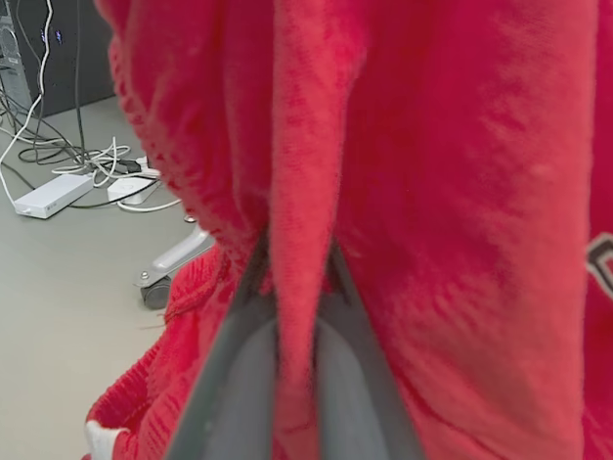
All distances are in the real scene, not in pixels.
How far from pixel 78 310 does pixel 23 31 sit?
4.145 feet

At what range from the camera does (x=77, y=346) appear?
0.811 metres

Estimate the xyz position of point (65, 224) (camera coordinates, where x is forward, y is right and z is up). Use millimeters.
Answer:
(1141, -580, 13)

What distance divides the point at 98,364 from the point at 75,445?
14.5 centimetres

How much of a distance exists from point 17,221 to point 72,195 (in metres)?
0.149

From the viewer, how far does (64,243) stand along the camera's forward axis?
107.5 cm

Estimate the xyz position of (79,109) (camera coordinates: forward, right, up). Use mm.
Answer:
(1949, -945, 501)

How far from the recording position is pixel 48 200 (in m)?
1.192

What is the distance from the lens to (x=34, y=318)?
34.19 inches

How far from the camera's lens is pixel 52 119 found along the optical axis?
5.925ft

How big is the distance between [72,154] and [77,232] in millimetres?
504

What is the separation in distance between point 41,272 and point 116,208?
0.273 meters

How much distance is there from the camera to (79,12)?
72.38 inches

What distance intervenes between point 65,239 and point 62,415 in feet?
1.654

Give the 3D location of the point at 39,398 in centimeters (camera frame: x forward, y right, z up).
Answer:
(72.1, -40.4, -25.5)

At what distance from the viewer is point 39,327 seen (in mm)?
851

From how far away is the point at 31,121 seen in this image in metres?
1.747

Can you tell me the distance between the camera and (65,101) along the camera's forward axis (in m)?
1.902
